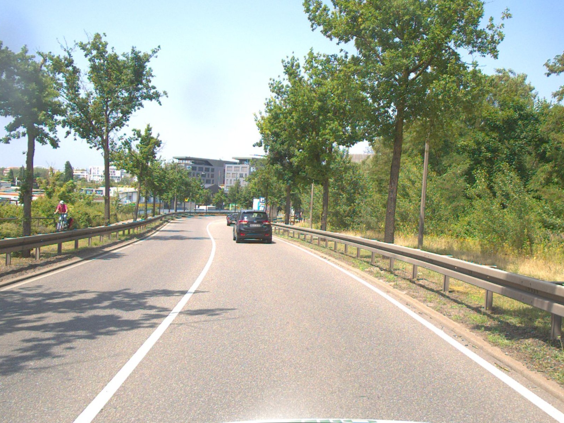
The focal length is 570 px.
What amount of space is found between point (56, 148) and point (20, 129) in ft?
4.22

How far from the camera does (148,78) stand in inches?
1168

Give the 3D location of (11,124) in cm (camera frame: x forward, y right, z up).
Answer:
(1582, -738, 228)

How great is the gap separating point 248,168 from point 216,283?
40.7 meters

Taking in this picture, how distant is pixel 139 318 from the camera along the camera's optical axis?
26.9ft

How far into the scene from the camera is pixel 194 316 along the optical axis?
832cm

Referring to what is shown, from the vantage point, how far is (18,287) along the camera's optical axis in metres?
11.4

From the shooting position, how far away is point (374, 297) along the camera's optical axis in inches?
406

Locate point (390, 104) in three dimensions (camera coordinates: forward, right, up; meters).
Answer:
(17.12, 3.28, 3.08)

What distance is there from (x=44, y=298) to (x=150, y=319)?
304 centimetres

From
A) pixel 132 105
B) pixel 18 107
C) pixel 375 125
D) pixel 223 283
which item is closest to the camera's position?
pixel 223 283

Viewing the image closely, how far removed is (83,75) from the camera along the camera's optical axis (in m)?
28.5

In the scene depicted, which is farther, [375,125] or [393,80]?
[375,125]

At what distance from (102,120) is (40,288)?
19.1 m

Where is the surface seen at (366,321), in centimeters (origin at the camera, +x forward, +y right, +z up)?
(801, 120, -148)

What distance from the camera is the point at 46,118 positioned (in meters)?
16.2

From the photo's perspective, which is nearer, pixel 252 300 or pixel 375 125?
pixel 252 300

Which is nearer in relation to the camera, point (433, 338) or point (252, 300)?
point (433, 338)

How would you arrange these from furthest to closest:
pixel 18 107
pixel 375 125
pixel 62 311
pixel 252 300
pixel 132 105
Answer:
pixel 132 105
pixel 375 125
pixel 18 107
pixel 252 300
pixel 62 311

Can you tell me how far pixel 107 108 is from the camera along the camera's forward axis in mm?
28295

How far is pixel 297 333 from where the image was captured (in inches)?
285

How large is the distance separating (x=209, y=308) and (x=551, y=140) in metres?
23.4

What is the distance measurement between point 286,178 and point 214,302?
3033 cm
